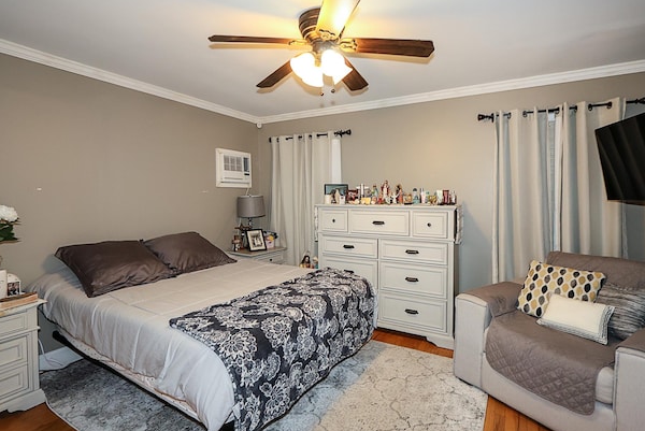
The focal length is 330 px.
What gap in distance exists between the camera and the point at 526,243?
314 centimetres

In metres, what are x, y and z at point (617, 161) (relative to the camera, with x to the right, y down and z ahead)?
(2.16, -0.39, 2.40)

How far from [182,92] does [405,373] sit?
3.49 metres

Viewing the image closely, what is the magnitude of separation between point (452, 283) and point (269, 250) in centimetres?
220

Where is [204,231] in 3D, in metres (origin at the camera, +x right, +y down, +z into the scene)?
(-1.40, 0.19, 3.97)

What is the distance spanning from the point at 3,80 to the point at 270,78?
77.9 inches

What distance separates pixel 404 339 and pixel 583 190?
82.5 inches

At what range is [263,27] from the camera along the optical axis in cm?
220

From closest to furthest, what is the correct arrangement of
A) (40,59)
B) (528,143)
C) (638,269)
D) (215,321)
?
1. (215,321)
2. (638,269)
3. (40,59)
4. (528,143)

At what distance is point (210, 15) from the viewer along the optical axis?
206cm

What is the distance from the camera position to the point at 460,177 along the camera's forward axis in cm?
347

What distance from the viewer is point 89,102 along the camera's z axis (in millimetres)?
2927

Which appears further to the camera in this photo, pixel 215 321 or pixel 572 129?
pixel 572 129

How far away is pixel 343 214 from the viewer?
365 cm

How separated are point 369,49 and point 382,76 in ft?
4.27

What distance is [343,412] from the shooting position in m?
2.14

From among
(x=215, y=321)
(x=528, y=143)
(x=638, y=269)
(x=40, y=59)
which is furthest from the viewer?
(x=528, y=143)

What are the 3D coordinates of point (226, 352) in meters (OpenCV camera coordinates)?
(-0.45, 0.65, 1.57)

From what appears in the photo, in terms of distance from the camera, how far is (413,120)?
367 centimetres

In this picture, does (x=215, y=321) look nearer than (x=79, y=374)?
Yes

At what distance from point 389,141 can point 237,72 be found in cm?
180

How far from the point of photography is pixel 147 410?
216cm

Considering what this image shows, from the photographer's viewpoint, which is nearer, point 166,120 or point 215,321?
point 215,321
